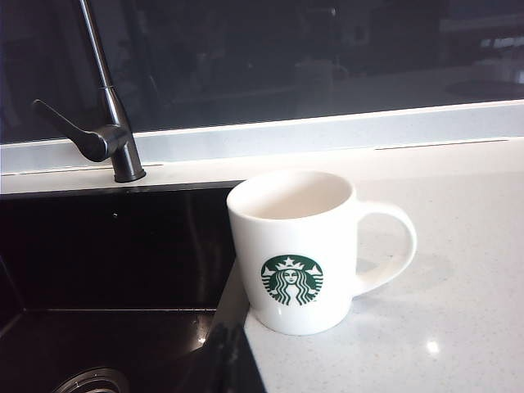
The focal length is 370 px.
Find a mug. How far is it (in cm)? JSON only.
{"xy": [299, 250], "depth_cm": 22.6}
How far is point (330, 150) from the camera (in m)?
0.600
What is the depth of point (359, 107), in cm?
58.8
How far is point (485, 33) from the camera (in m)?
0.528
